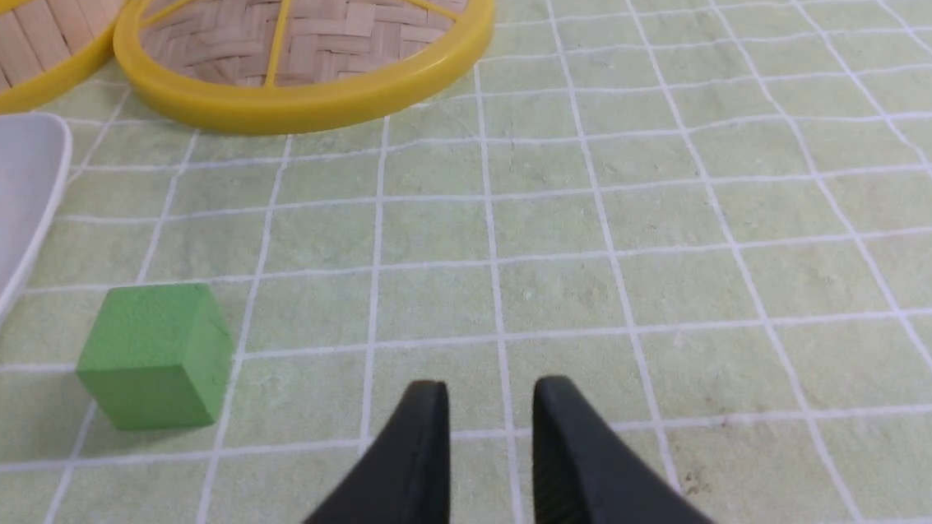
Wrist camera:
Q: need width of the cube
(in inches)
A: 2.0
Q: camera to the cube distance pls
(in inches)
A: 9.3
